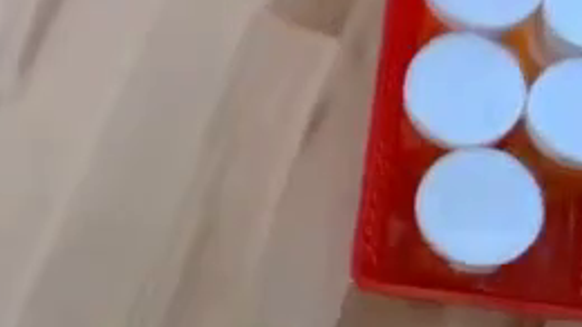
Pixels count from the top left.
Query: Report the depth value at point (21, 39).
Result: 14.4in
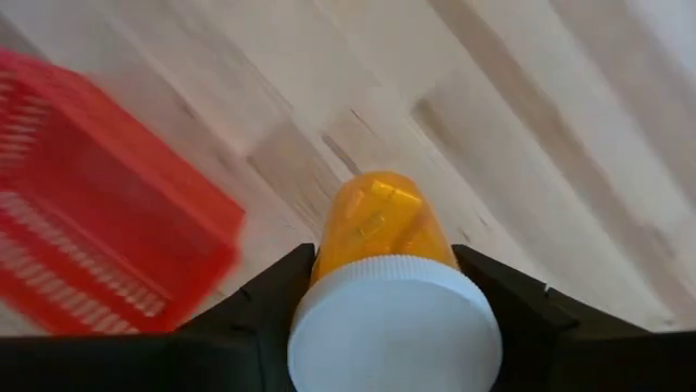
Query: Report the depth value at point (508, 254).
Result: 8.6in
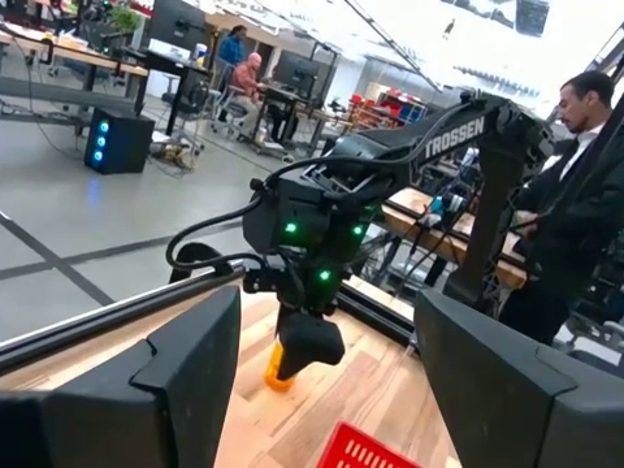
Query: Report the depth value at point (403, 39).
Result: 186.5in
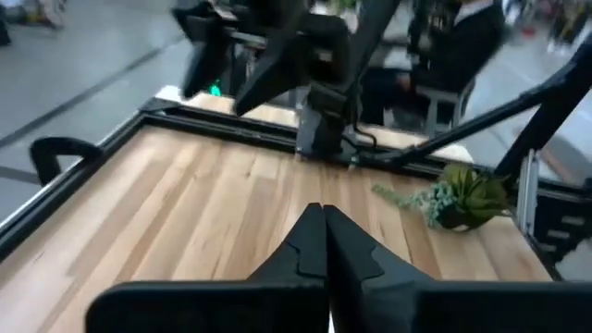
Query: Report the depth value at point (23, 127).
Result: 74.0in
